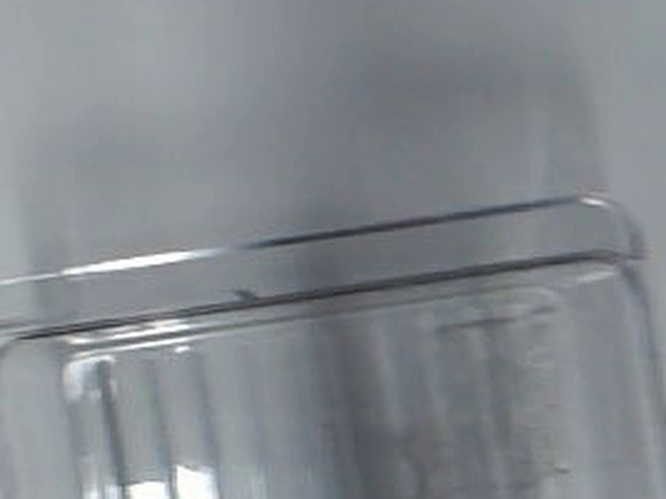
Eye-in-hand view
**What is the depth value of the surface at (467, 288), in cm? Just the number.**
29.0

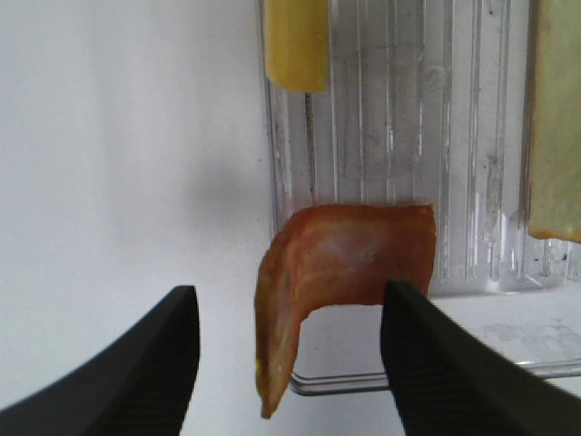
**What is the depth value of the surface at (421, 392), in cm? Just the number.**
9.3

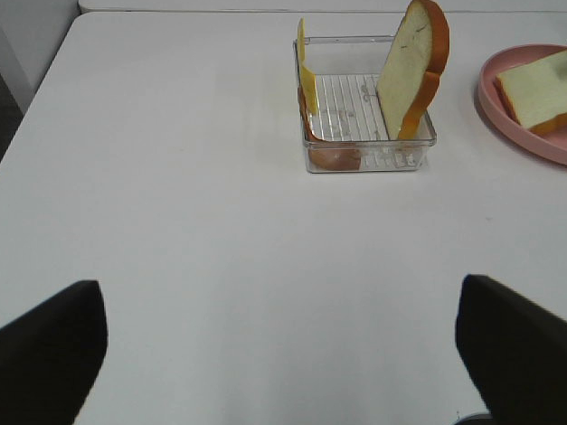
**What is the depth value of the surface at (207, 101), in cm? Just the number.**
54.4

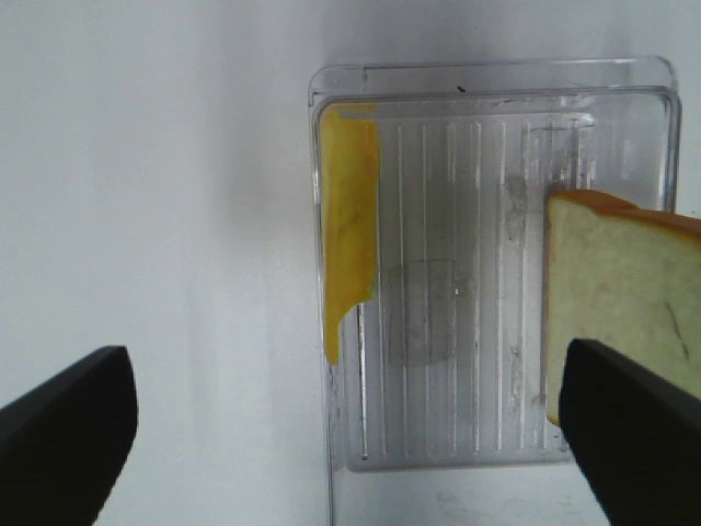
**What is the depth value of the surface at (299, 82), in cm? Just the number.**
23.9

